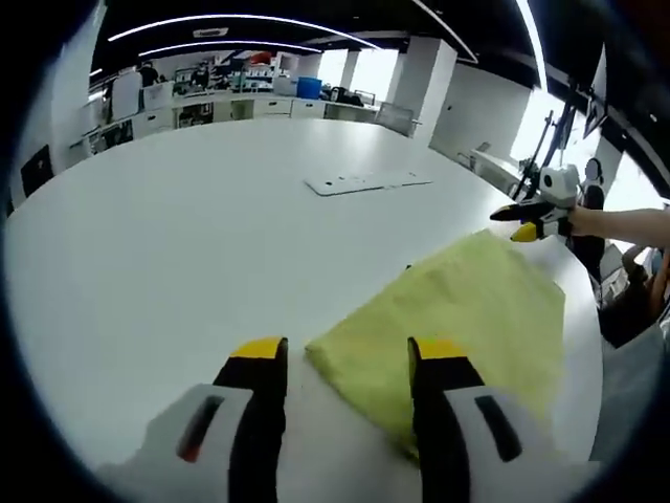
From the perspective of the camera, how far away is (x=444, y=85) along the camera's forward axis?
3.201 meters

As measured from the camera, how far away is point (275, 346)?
95 millimetres

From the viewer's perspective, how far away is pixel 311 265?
0.643 feet

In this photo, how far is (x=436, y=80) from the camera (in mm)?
3018

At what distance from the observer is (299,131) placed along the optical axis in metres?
0.577

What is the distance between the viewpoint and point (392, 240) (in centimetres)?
25.3

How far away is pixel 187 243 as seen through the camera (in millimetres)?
176

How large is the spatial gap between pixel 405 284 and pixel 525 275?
23.9 centimetres

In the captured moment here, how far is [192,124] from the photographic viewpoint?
2.933m

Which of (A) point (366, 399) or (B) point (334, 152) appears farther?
(B) point (334, 152)

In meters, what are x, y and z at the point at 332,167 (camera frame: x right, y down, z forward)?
(-0.025, -0.146, 0.391)

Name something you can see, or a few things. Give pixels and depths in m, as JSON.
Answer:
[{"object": "blue bin", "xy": [309, 88], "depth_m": 1.928}, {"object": "white table", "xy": [190, 241], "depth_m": 0.179}, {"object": "flat white panel", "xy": [366, 181], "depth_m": 0.370}, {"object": "yellow garment", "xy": [451, 319], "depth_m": 0.172}]

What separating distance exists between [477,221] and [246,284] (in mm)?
400

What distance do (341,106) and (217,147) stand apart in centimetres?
236.5

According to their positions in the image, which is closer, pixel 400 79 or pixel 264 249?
pixel 264 249

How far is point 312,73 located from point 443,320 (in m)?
7.309

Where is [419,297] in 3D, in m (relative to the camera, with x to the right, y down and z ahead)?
(0.065, 0.045, 0.183)

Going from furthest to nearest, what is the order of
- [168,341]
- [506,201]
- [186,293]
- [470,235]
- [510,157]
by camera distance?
[510,157]
[506,201]
[470,235]
[186,293]
[168,341]
